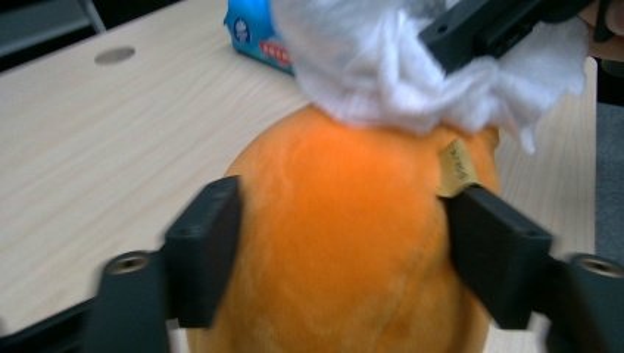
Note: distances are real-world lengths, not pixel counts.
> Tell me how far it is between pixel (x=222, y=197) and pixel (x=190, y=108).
The distance is about 26 centimeters.
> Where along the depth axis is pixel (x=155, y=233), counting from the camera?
The depth is 21 centimeters.
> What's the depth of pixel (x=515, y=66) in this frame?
Its depth is about 10 centimeters.
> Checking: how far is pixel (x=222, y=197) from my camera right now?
About 8 centimeters from the camera.
